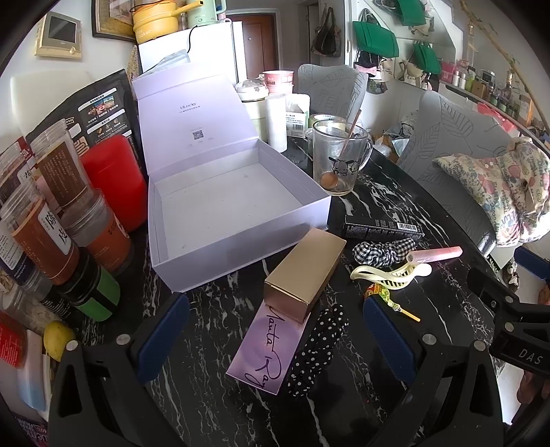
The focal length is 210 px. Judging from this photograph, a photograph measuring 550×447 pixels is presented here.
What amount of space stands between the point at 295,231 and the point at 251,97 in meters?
0.333

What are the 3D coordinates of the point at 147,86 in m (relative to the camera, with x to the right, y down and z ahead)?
(-0.281, -0.327, 0.321)

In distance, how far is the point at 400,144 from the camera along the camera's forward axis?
4.866 ft

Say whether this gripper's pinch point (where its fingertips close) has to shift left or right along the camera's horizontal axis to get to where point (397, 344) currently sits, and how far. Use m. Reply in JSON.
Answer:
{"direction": "right", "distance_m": 0.051}

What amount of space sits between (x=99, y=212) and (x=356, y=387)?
34.8 cm

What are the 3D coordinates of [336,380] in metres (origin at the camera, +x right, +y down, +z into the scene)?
(0.059, 0.139, 0.157)

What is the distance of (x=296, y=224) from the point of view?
0.249m

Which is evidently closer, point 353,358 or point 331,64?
point 353,358

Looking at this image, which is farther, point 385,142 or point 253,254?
point 385,142

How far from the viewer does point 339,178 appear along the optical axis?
1.003ft

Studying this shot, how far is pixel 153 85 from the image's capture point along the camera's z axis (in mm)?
327

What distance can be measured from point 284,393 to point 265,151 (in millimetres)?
374

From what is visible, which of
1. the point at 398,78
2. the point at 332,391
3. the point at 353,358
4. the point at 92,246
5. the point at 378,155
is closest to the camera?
the point at 332,391

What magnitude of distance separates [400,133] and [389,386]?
6.854ft

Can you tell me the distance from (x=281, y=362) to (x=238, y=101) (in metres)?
0.461

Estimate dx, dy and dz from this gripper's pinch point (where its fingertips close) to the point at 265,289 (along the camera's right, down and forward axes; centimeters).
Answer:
(-0.7, 1.6, 5.4)

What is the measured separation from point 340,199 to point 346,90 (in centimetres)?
51.3

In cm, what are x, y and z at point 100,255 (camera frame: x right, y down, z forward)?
(-23.1, 3.0, 21.1)

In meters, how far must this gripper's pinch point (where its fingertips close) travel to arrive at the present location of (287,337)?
0.080

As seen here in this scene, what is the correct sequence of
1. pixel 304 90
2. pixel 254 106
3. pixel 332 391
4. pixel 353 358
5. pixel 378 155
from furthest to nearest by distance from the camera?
pixel 304 90, pixel 378 155, pixel 254 106, pixel 353 358, pixel 332 391

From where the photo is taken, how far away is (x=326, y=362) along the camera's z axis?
0.500 feet

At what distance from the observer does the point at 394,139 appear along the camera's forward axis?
5.142 feet

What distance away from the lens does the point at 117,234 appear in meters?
0.232

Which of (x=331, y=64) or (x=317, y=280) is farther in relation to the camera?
(x=331, y=64)

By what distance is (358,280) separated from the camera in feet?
0.759

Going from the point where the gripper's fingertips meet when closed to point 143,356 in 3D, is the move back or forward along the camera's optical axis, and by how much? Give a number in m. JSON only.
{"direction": "back", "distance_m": 0.073}

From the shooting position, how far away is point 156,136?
33.3cm
